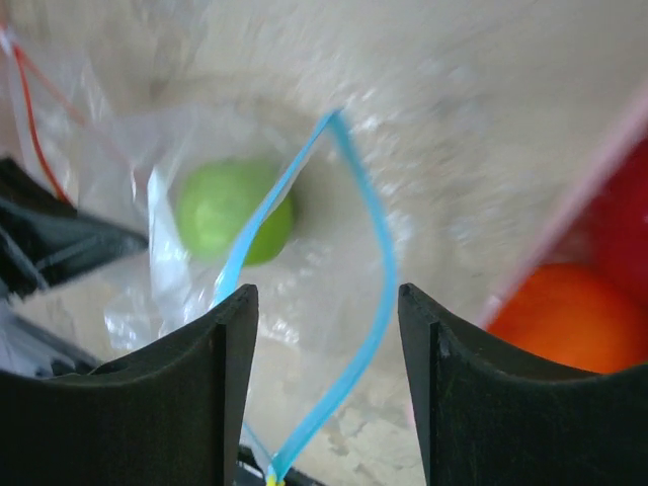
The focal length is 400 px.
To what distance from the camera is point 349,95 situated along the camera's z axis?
0.803ft

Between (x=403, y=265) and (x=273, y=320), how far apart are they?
141mm

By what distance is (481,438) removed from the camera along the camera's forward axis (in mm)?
68

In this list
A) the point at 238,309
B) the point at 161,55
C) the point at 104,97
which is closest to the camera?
the point at 238,309

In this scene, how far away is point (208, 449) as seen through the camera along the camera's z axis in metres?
0.09

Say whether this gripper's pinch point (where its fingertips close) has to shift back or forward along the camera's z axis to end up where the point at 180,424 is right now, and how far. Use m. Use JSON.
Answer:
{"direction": "back", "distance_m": 0.077}

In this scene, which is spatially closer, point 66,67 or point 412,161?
point 412,161

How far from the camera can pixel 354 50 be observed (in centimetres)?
23.4

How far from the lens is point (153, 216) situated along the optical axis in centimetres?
38.8

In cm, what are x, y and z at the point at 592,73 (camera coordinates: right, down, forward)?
(12.0, -8.0, 18.0)

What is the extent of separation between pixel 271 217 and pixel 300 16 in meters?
0.13

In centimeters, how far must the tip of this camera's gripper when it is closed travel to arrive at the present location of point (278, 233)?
12.6

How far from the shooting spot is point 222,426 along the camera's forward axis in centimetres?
9.9

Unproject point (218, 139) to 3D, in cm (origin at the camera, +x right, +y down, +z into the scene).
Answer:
(-8.9, -8.7, 31.4)

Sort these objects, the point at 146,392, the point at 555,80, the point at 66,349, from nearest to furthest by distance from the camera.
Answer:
the point at 146,392
the point at 555,80
the point at 66,349

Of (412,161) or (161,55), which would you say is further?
(161,55)

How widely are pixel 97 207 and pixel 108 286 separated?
107 millimetres

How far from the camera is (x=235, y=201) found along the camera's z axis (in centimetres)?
26.3

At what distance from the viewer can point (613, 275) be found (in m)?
0.16

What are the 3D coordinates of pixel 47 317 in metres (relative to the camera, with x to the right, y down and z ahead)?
(-0.469, 0.114, 0.649)

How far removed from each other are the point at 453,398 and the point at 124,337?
0.54 meters

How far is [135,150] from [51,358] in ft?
1.70

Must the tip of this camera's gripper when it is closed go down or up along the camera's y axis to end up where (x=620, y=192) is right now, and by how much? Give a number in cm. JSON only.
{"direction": "up", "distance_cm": 3.7}

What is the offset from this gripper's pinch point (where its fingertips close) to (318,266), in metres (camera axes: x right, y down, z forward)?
(-0.008, -0.002, 0.155)

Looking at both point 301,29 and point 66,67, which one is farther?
point 66,67

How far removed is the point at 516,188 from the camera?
213mm

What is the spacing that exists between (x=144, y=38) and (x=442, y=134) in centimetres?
25.8
